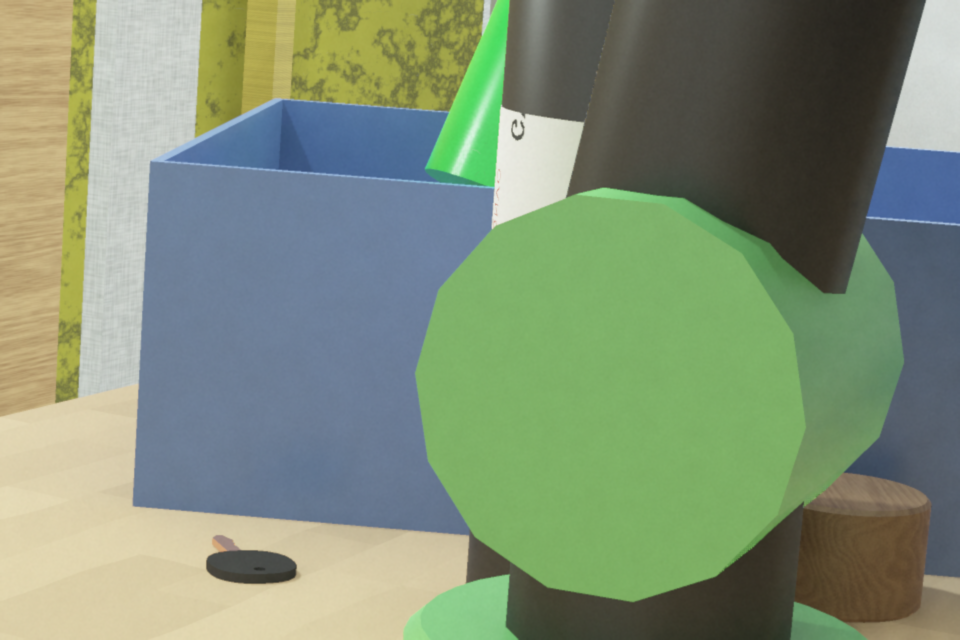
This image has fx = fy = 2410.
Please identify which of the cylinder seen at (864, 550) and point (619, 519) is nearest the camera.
point (619, 519)
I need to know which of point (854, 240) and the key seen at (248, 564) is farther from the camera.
the key seen at (248, 564)
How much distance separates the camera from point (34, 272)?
~150.7 centimeters
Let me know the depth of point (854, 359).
~57.9 centimeters
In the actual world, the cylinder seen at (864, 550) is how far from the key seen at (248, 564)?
~19.3 centimeters
